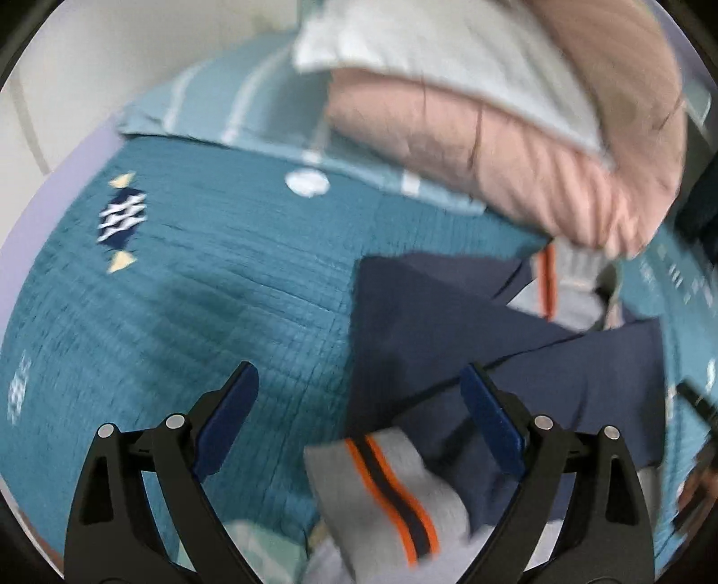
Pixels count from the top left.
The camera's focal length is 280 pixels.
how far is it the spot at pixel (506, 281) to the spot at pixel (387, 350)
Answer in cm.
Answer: 13 centimeters
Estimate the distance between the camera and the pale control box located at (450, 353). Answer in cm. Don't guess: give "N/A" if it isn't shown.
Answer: N/A
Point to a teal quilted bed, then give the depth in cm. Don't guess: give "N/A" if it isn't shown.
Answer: (216, 288), 20 centimeters
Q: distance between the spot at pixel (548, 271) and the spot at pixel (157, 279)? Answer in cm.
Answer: 35 centimeters
